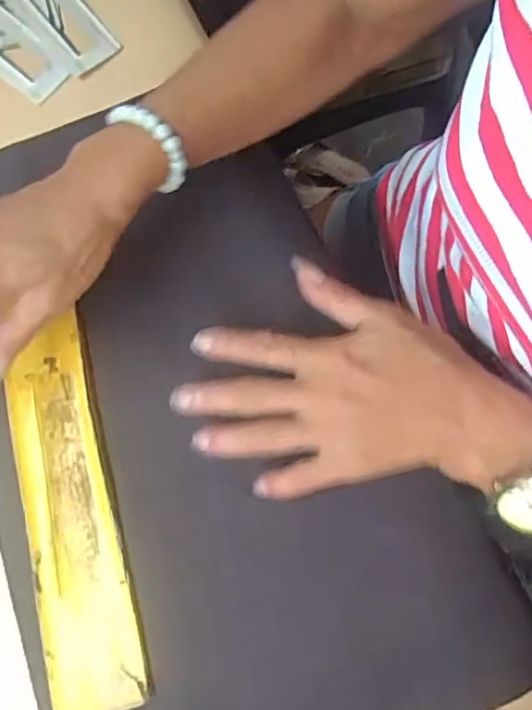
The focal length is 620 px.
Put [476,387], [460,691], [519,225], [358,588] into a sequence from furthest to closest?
1. [358,588]
2. [460,691]
3. [476,387]
4. [519,225]

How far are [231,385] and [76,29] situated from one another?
0.912 feet

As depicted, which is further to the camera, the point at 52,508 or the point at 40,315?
the point at 52,508

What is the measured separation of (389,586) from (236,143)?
263 millimetres

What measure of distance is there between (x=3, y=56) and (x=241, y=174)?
0.649 feet

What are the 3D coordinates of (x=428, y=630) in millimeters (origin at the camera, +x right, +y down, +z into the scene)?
(85, 141, 349)

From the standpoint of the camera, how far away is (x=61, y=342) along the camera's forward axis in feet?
1.199

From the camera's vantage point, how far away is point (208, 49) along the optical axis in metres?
0.321

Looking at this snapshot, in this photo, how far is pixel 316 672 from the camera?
345 mm

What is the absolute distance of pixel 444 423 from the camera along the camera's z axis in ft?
0.972

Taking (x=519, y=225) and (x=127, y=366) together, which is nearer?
(x=519, y=225)

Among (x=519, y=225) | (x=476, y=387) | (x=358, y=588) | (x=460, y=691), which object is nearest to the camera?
(x=519, y=225)

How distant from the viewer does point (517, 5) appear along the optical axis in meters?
0.214

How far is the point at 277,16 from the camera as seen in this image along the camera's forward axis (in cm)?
31.3

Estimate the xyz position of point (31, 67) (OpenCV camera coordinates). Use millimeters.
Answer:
(-162, -198, 406)

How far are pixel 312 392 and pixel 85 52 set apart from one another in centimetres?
28.4

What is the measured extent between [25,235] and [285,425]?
15.6 cm

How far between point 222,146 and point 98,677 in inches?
11.03

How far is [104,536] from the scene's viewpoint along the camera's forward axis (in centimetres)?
34.7

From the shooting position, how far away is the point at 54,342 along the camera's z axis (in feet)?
1.201

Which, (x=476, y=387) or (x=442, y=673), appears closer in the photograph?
(x=476, y=387)

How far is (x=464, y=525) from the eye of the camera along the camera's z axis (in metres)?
0.370

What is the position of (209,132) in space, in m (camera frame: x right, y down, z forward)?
(-0.031, -0.122, 0.328)
